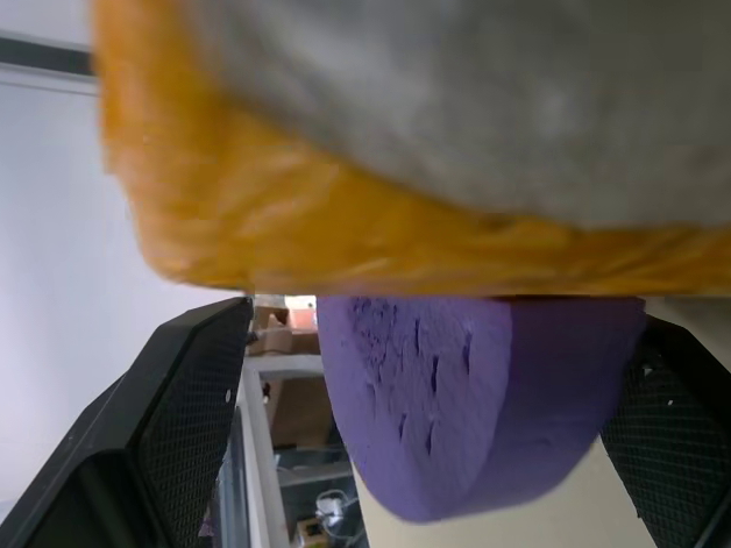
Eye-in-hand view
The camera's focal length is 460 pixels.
Operator: how far apart pixel (366, 311) and the purple foam disc at (460, 393)
Spell it out.
Robot: five centimetres
Operator: how far apart pixel (411, 341) and pixel (416, 65)
Spell it out.
Robot: six centimetres
Operator: how far apart pixel (263, 118) and pixel (648, 507)
Spell it out.
Robot: eight centimetres
Operator: how far apart pixel (722, 386) and pixel (499, 305)
Spell it out.
Robot: four centimetres
Operator: If I'm looking through this camera, how far away is the purple foam disc at (460, 393)? Spell it out.
Robot: seven centimetres
